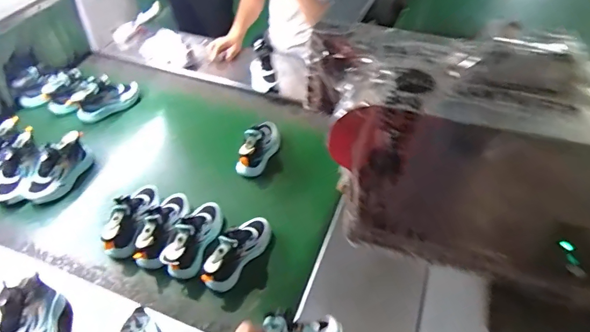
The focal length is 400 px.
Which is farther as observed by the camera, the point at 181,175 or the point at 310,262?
the point at 181,175

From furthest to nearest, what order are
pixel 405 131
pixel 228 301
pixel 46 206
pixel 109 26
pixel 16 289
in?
pixel 109 26
pixel 46 206
pixel 228 301
pixel 16 289
pixel 405 131

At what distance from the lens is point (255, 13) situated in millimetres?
1615

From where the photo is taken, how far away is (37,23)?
4.301 feet

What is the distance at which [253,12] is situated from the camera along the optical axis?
1611 mm

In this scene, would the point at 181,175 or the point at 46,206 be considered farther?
the point at 181,175

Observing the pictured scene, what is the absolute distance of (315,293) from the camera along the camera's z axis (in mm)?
896

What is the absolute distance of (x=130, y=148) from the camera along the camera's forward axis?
4.544ft

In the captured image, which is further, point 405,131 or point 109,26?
point 109,26

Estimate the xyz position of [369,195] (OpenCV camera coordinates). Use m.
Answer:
(0.076, 0.030, 0.404)

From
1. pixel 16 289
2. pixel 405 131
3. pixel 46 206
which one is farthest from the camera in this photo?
pixel 46 206

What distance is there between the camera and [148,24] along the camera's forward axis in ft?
5.46

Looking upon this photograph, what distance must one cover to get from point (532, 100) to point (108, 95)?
4.266 feet

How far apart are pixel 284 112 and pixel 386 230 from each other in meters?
0.98

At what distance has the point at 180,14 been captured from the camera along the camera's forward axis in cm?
184.0

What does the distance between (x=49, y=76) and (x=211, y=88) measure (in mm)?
539

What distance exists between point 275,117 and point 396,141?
1036 mm

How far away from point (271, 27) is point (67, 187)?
988 mm

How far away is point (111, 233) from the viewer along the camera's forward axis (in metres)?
0.93

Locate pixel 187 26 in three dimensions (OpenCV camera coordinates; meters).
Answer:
(-0.506, -0.655, 1.881)

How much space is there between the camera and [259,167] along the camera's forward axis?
114.5cm

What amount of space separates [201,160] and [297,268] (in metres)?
0.61

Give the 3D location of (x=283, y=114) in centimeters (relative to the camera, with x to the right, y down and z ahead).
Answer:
(-3.7, -17.4, 136.0)
